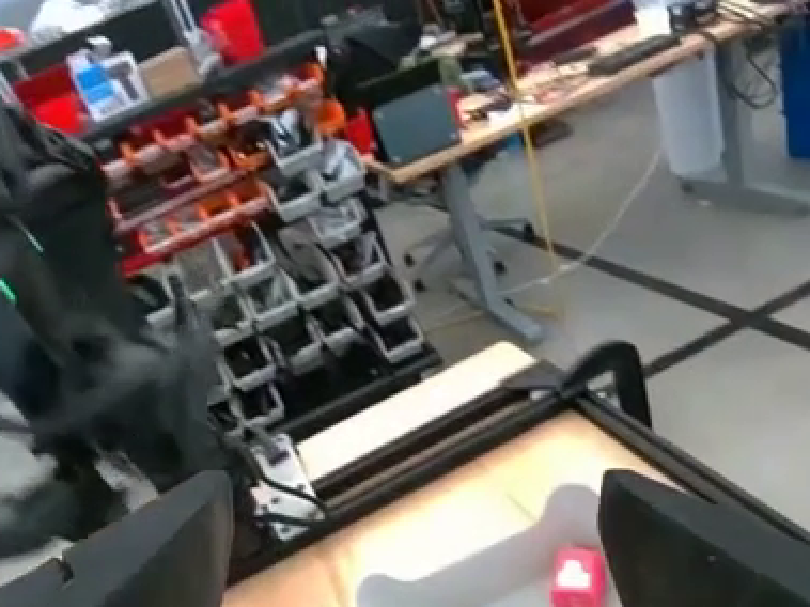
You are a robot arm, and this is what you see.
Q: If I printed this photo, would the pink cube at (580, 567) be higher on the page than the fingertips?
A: no
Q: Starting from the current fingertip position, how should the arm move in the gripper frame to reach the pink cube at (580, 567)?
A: 0.160 metres right, 0.249 metres down, 0.325 metres forward
